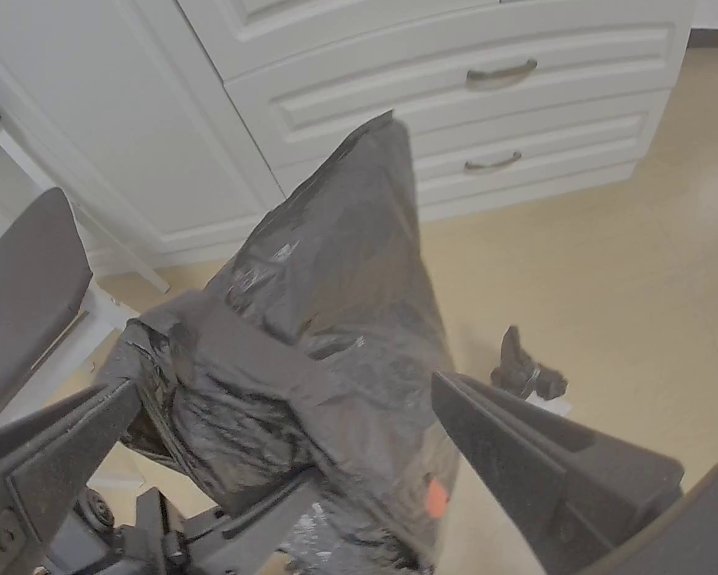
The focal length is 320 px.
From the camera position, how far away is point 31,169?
0.356m

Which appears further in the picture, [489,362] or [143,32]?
[489,362]

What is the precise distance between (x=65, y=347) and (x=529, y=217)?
850mm

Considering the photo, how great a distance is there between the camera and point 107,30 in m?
0.244

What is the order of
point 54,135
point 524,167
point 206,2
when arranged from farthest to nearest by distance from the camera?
1. point 524,167
2. point 54,135
3. point 206,2

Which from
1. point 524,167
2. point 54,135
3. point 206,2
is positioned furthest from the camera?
point 524,167

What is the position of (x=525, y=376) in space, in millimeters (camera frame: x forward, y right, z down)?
(419, 221, 120)

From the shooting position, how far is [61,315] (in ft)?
0.804

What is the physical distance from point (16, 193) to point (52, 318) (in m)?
0.588

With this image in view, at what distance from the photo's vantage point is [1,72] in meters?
0.222

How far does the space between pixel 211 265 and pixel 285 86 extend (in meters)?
0.550

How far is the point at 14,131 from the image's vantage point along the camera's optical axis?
12.70 inches

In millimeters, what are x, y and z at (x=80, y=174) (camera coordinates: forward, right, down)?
(455, -554, -208)

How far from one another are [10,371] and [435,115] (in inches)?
26.28

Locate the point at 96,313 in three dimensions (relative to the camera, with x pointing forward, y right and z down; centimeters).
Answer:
(29.8, -30.1, 4.5)

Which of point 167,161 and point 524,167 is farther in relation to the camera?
point 524,167

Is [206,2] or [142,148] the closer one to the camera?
[206,2]

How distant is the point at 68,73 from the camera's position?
0.275 metres

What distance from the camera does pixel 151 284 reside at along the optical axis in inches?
31.38

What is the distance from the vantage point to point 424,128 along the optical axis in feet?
1.586

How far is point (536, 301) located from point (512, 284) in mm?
55

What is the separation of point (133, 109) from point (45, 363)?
395 millimetres

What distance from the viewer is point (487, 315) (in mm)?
618
